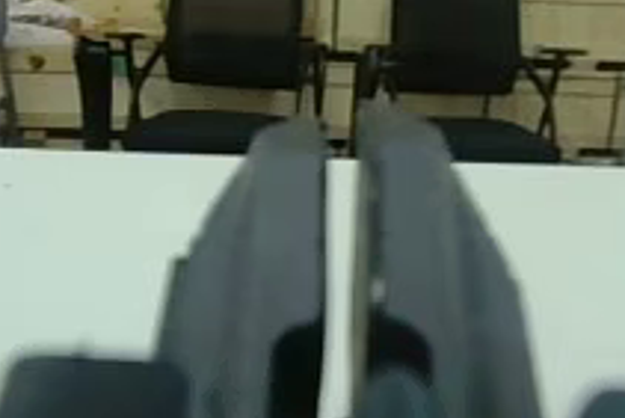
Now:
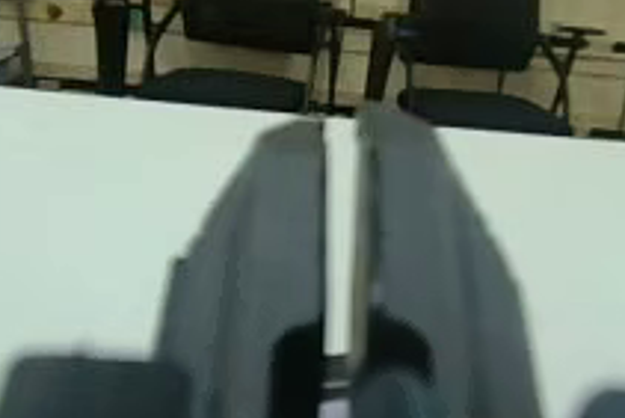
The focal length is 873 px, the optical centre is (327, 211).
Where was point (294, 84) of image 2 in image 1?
[279, 120]
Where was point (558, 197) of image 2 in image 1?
[543, 230]
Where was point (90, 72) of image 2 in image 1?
[75, 120]
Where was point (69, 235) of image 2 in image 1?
[38, 303]
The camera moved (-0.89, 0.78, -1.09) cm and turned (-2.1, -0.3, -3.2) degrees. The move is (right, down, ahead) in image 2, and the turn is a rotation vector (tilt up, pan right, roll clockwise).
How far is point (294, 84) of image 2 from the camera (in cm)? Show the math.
Match in image 1: (279, 120)
Lens distortion: small
Without the rotation = (279, 120) rotated by (2.1, 0.3, 3.2) degrees = (289, 85)
Shift in x = 289 − 294 = -5 px, too small to triangulate
Depth by eye ≈ 232.2 cm
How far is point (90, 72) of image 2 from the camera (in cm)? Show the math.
Match in image 1: (75, 120)
Lens distortion: small
Without the rotation = (75, 120) rotated by (2.1, 0.3, 3.2) degrees = (85, 74)
Shift in x = 85 − 90 = -5 px, too small to triangulate
Depth by eye ≈ 232.6 cm
